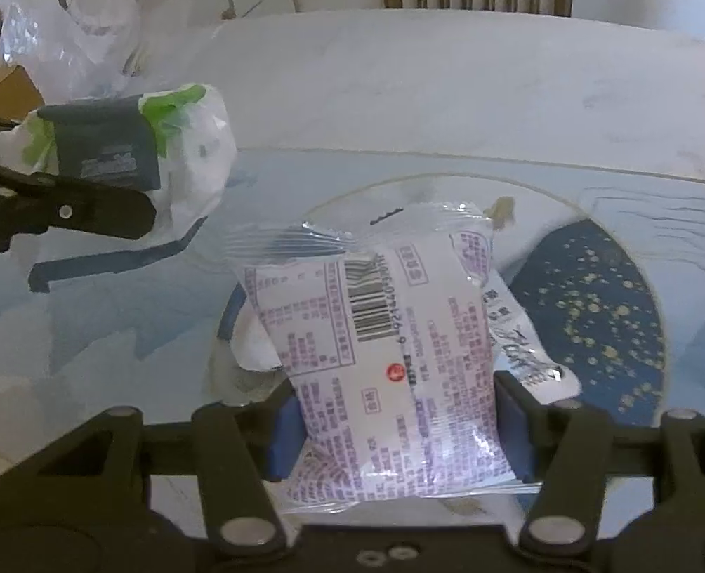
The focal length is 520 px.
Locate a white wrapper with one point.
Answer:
(524, 348)

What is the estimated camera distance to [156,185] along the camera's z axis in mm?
179

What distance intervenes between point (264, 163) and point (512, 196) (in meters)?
0.190

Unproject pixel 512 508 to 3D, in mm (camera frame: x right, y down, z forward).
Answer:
(66, 96, 201)

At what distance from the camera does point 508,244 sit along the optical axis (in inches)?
11.82

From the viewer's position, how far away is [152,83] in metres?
0.538

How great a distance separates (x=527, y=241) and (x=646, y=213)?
0.088m

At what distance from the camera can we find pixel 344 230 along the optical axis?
1.081 feet

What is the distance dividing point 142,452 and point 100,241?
0.123 meters

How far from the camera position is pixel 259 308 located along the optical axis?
136 mm

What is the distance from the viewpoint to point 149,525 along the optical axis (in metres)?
0.056

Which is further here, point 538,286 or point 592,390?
point 538,286

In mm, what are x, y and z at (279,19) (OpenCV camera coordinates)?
(-100, -340, 606)

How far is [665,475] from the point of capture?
0.066 meters

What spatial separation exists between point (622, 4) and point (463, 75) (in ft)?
2.834

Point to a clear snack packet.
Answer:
(387, 333)

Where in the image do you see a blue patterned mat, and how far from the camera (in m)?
(592, 312), 0.259 m

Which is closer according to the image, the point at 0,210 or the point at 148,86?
the point at 0,210

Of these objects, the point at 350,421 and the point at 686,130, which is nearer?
the point at 350,421

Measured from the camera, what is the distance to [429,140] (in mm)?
382
